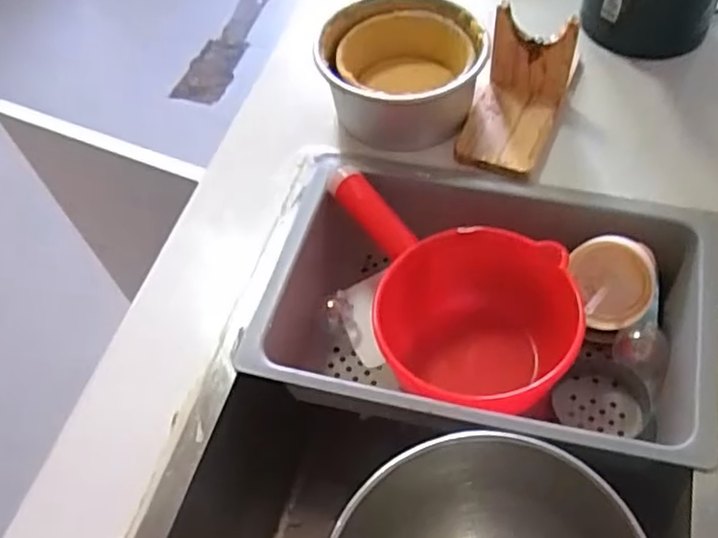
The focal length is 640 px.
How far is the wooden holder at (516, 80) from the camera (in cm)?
61.7
